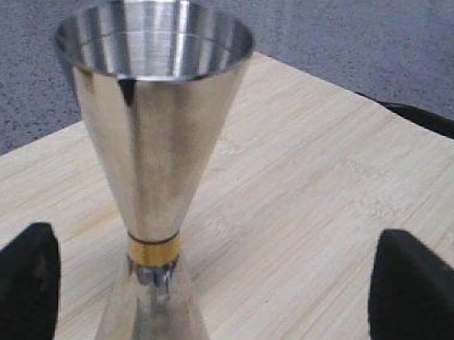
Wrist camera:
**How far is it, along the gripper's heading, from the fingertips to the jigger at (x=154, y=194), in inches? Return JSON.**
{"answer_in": 1.2}

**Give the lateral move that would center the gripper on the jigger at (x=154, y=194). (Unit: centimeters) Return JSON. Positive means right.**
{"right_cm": -1.5}

